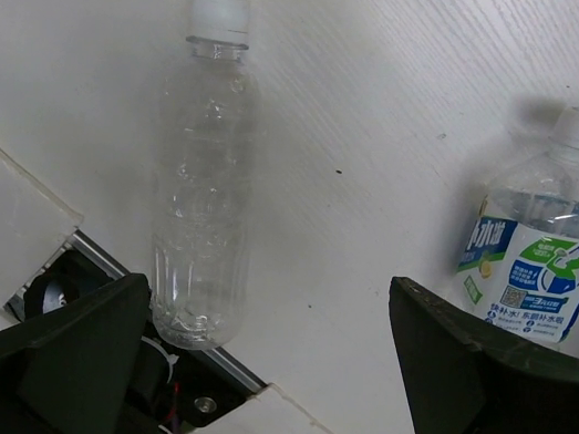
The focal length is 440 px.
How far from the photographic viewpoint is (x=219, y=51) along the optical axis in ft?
0.81

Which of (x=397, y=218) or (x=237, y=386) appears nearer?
(x=397, y=218)

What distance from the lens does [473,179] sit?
284 millimetres

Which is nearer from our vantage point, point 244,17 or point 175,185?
point 244,17

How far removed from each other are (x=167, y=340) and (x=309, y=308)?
0.12 m

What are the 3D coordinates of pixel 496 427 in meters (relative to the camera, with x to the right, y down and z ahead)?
(0.035, 0.036, 0.072)

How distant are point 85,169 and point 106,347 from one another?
0.22 meters

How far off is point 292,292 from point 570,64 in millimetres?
229

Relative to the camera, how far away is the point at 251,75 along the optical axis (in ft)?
0.87

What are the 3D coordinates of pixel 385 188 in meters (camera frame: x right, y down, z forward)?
(0.064, -0.019, 0.291)

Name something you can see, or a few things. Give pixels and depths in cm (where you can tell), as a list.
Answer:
- plain clear bottle (202,189)
- white-and-green label (540,259): 23.5 cm

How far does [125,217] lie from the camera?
313 mm

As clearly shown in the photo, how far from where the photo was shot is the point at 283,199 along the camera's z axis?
29.9 cm

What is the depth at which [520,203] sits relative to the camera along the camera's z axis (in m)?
0.24

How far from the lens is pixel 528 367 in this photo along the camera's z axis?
7.0 cm

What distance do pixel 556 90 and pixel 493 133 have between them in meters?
0.04

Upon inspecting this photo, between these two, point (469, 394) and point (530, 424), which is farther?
point (469, 394)

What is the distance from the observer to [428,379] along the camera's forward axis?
106 millimetres
